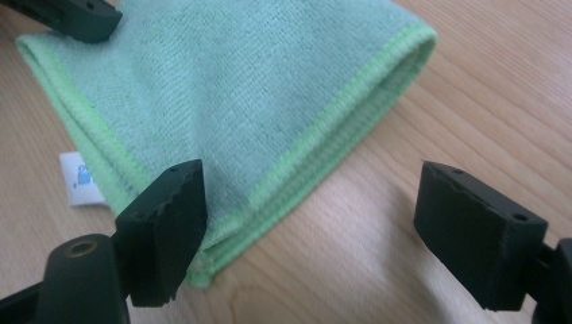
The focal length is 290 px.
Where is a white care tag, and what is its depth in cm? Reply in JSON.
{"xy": [84, 193], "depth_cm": 10.7}
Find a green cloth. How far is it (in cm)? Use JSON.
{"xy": [248, 85], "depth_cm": 10.7}
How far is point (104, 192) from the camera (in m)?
0.095
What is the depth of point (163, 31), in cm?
10.6
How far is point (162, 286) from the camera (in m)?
0.065
